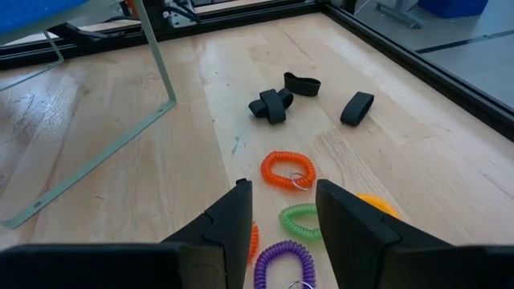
fingertips to the black clip at pixel (x=268, y=107) under 4 inches?
Nope
So is the blue tray at pixel (x=22, y=12) left of the fingers, or right of them?
left
How far in front of the end effector tip, along its axis, is the blue tray at pixel (x=22, y=12), in inches? A rough figure will do. Just the number.
4
